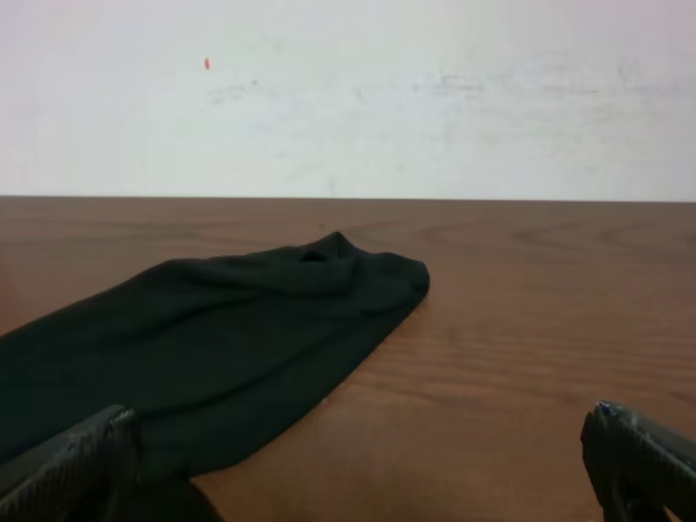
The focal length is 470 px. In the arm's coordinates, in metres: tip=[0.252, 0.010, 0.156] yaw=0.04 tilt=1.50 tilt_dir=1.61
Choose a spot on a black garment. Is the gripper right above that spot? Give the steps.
Black garment: at (221, 341)
Going straight down, the gripper lands: below the image
Gap right in the image: about -0.105 m
Gap up in the image: about 0.211 m
Image right, in the arm's axes = (cos(yaw), sin(yaw)) = (cos(0.04), sin(0.04)) = (0.999, 0.040)
Image up, in the arm's axes = (-sin(yaw), cos(yaw)) = (-0.040, 0.999)
Move = gap right * image right + gap up * image up = -0.105 * (0.999, 0.040) + 0.211 * (-0.040, 0.999) = (-0.113, 0.207) m
New position = tip + move = (0.252, 0.010) + (-0.113, 0.207) = (0.139, 0.217) m
Length of the move = sqrt((-0.113)^2 + 0.207^2) = 0.236 m
Lined up (within 0.02 m)? 0.236 >= 0.02, so no
